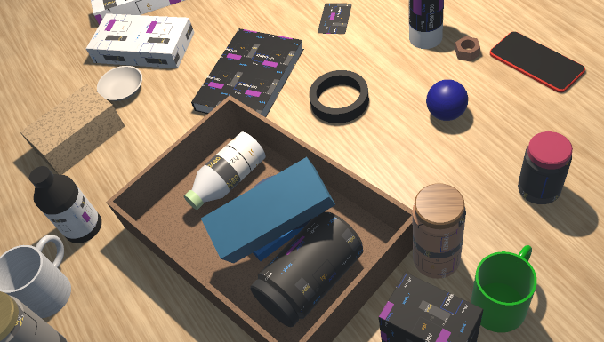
1. the depth at the ball at (446, 99)? Answer in cm. Just the number.
98.5
2. how far away is the bottle at (225, 170) from the block at (268, 211)
Answer in cm. Just the number.
17.1
3. please estimate depth for the spot at pixel (258, 49)
Answer in cm. Just the number.
116.9
